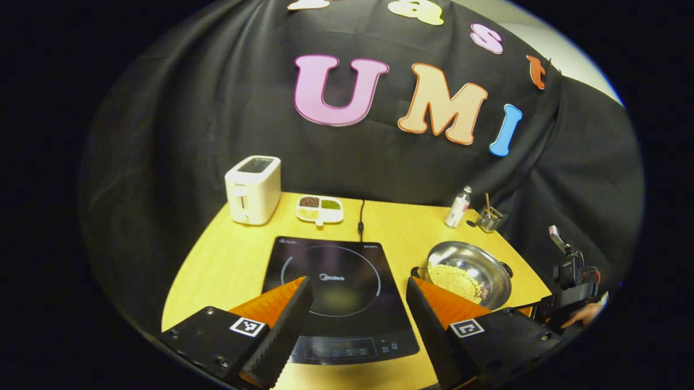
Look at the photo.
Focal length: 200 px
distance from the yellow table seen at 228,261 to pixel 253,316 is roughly 38.0 centimetres
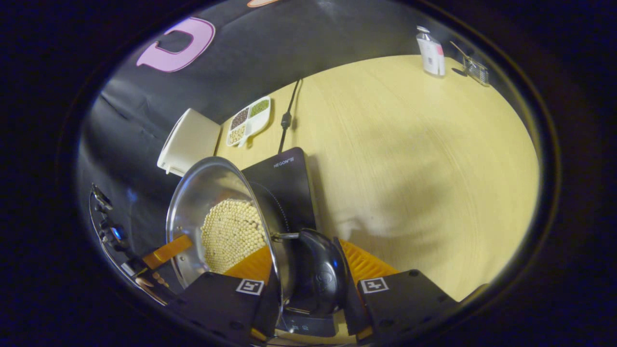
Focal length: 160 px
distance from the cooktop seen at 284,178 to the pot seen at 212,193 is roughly 12.5 centimetres
